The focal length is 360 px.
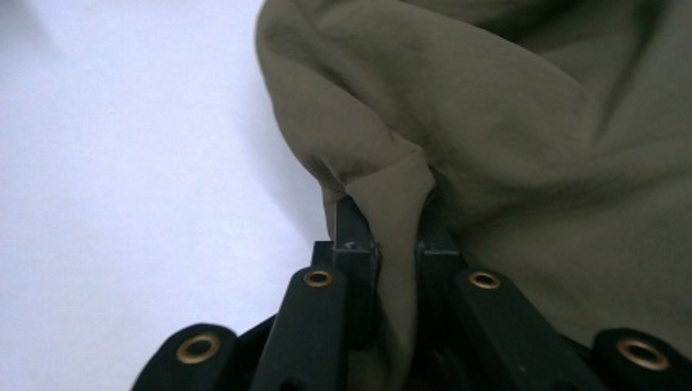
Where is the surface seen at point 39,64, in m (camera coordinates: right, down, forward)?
(-0.144, -0.062, 0.166)

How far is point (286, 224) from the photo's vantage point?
0.124 metres

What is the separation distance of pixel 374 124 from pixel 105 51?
0.476ft

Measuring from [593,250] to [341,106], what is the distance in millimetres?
81

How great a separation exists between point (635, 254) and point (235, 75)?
0.155 metres

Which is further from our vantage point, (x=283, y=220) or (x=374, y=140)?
(x=283, y=220)

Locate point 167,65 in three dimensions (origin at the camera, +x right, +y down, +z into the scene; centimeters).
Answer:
(-8.1, -5.9, 16.0)

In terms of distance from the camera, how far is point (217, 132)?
0.142 meters

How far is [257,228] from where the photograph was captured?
12.4cm

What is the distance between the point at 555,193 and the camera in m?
0.099

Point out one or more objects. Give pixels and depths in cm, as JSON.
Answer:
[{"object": "green cloth", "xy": [392, 202], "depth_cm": 8.7}]

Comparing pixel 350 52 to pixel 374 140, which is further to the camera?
pixel 350 52

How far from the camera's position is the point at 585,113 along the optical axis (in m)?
0.118

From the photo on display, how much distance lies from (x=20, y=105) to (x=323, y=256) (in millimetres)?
165

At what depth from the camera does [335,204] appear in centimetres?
10.1

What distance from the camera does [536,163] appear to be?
0.341 feet

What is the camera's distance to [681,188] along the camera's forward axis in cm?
9.7
